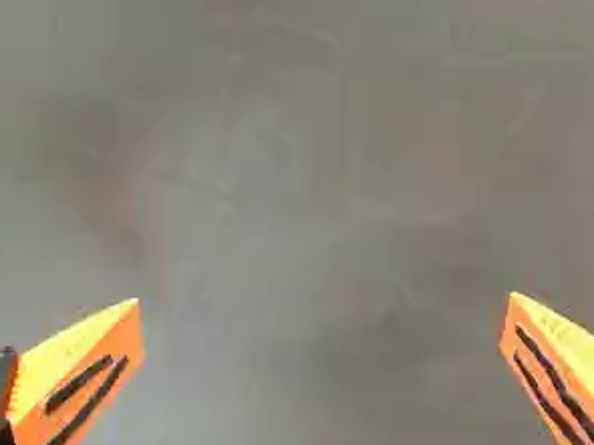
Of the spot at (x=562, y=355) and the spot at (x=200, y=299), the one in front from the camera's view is the spot at (x=562, y=355).
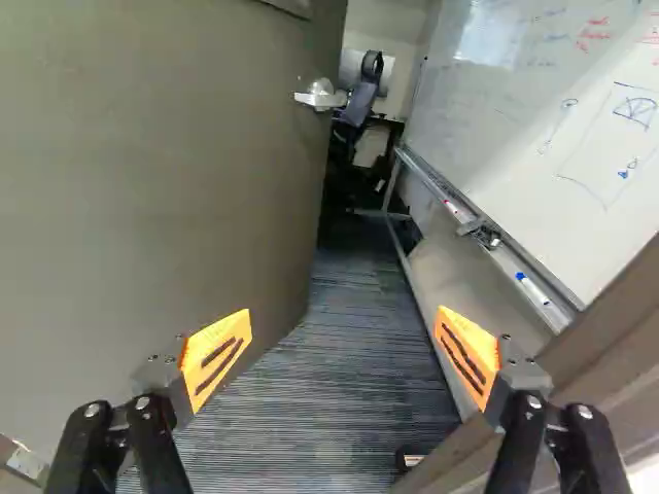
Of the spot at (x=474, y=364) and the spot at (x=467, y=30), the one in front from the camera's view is the spot at (x=474, y=364).
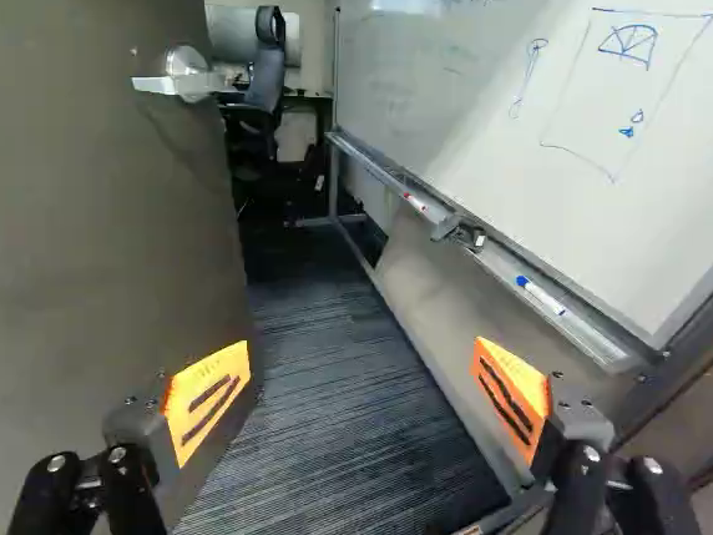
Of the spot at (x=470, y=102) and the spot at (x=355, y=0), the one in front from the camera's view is the spot at (x=470, y=102).
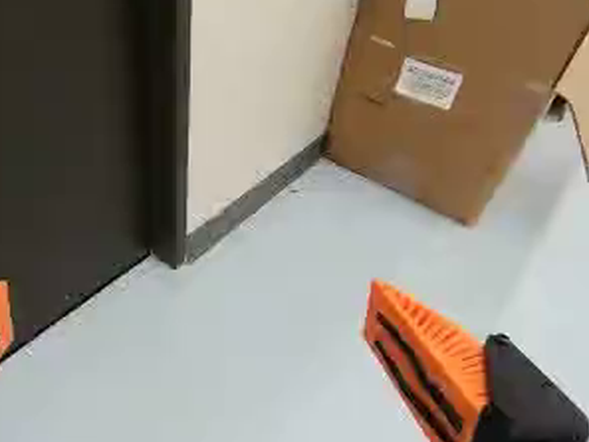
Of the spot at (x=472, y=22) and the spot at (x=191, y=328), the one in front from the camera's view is the spot at (x=191, y=328).
